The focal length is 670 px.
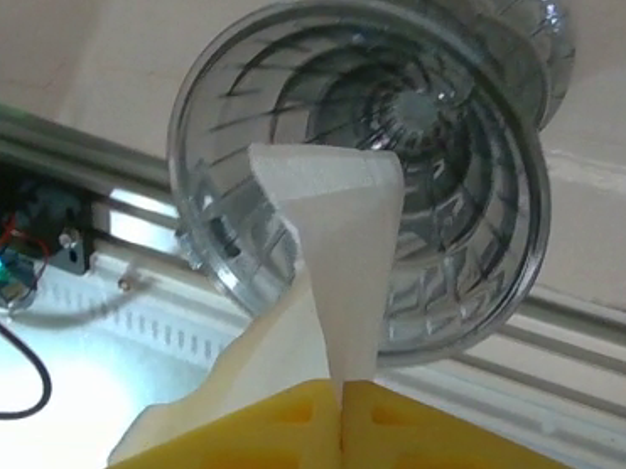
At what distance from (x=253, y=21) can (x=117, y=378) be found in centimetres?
43.3

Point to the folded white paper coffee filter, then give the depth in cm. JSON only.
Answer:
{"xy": [336, 252], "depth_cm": 11.3}

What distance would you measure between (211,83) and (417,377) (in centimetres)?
28.9

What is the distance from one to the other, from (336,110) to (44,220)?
31.5 centimetres

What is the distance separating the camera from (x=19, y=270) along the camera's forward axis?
51.2 cm

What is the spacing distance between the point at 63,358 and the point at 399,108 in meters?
0.421

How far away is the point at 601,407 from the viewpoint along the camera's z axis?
0.379 metres

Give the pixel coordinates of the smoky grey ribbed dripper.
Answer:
(474,159)

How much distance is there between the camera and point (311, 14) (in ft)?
0.507

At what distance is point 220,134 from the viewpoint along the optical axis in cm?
19.2

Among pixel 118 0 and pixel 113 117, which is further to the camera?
pixel 113 117

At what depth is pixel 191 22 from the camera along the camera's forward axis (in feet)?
1.178

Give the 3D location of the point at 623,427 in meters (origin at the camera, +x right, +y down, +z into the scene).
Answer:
(0.177, 0.109, 0.380)

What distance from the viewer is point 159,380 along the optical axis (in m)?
0.517

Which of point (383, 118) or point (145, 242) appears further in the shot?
point (145, 242)

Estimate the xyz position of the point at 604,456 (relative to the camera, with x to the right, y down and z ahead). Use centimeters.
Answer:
(17.1, 13.0, 39.3)

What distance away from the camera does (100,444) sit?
588 millimetres

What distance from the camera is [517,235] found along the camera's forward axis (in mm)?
169

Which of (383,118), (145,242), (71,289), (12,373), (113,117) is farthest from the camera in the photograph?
(12,373)
